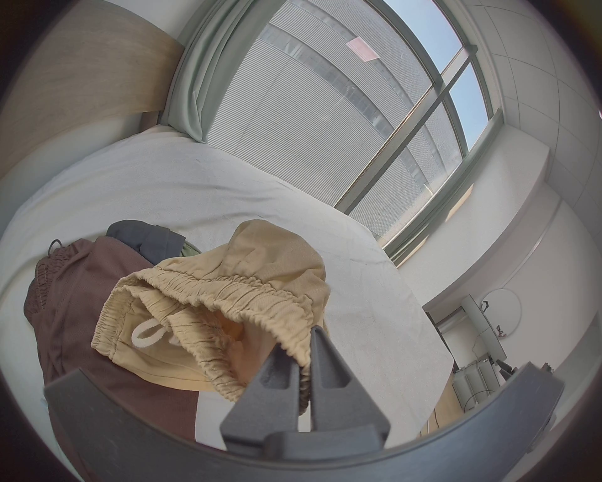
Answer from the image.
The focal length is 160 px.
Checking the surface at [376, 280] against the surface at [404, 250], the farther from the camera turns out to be the surface at [404, 250].
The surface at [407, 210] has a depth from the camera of 176.1 cm.
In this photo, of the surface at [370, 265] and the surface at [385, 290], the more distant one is the surface at [370, 265].
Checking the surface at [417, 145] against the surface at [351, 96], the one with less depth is the surface at [351, 96].
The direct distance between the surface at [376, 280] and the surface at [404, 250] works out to 145.0 cm.
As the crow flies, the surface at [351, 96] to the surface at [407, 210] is 142.8 cm.
